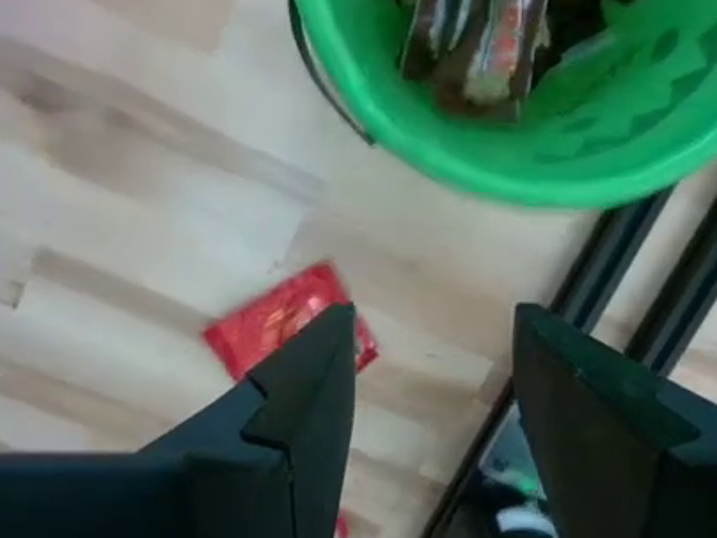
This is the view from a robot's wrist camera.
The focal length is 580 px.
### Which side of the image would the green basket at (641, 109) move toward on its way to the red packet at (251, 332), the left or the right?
left

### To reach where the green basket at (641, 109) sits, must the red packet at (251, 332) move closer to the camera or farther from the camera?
closer

